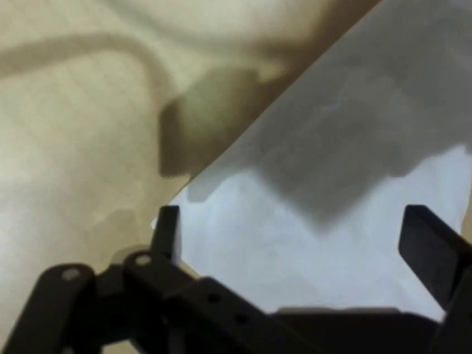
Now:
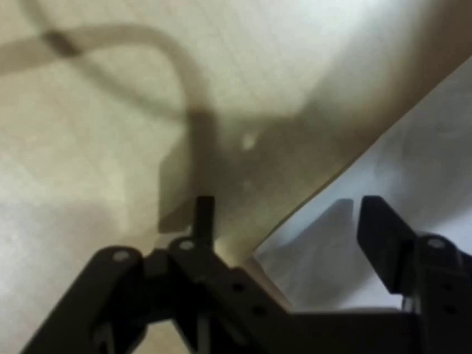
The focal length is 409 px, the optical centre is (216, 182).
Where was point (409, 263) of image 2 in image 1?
on the gripper
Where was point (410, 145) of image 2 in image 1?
[291, 121]
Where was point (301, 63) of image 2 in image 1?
[177, 46]
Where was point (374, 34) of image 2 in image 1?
[248, 15]
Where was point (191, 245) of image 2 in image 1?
on the gripper
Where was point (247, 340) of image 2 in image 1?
on the gripper
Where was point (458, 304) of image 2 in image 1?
on the gripper
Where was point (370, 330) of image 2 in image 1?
on the gripper
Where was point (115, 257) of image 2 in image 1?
on the gripper
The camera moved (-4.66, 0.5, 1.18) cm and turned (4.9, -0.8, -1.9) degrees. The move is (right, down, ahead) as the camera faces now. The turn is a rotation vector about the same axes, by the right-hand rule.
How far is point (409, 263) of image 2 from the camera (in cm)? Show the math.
Match in image 1: it moves with the camera, so can't triangulate
Depth by eye ≈ 12.6 cm
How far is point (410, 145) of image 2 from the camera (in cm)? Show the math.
Match in image 1: (291, 121)
Lens distortion: small
With the camera's turn undone = (291, 121) rotated by (-4.9, 0.8, 1.9) degrees = (298, 159)
Disparity in x = 298 - 410 = -112 px
Pixels from centre = 298 - 216 = 82 px
Depth = (focal length · move right - pixels from centre · move ahead) / disparity = (409 · (-4.66) - 82 · 1.18) / (-112) = (-1905.94 - 96.76) / (-112) = -2002.7 / (-112) = 17.9 cm
